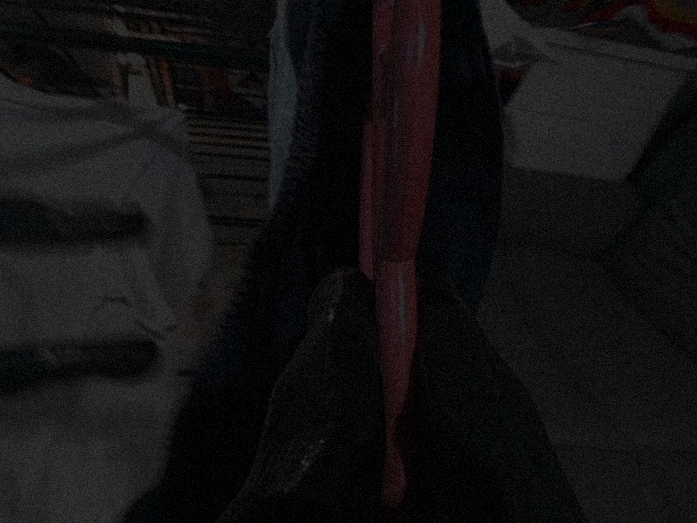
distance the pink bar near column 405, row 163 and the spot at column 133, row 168 About 20.8 in.
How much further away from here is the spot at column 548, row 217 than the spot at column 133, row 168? About 15.4 in.
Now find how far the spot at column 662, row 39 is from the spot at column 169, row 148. About 38.7 in.
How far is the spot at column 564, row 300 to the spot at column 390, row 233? About 33.5 in.
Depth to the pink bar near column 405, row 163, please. About 2.5 in.
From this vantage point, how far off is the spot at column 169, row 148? About 21.2 in.
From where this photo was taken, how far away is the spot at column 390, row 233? About 2.7 in.
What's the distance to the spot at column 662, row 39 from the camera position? About 35.0 in.
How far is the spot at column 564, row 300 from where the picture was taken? About 32.0 in.
